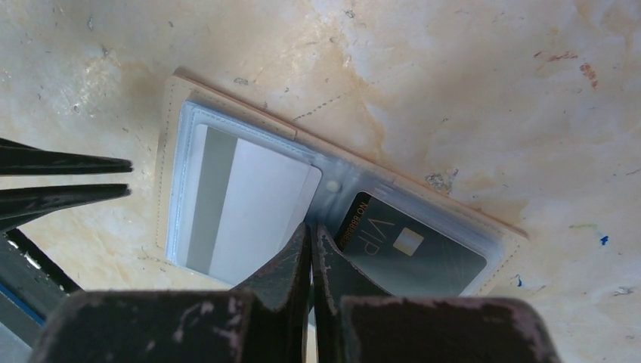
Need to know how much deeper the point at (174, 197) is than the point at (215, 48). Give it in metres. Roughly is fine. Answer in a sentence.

The difference in camera distance, the point at (174, 197) minus the point at (215, 48), is 0.04 m.

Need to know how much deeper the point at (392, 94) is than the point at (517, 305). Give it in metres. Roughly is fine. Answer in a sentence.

The difference in camera distance, the point at (392, 94) minus the point at (517, 305), is 0.08 m.

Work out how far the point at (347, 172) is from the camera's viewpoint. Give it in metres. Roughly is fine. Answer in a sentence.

The z-distance from the camera to the point at (347, 172) is 0.13 m.

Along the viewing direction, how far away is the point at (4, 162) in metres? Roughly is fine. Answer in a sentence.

The image puts the point at (4, 162) at a depth of 0.10 m.

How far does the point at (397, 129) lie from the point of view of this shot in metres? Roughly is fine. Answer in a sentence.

The point at (397, 129) has a depth from the camera of 0.12 m.

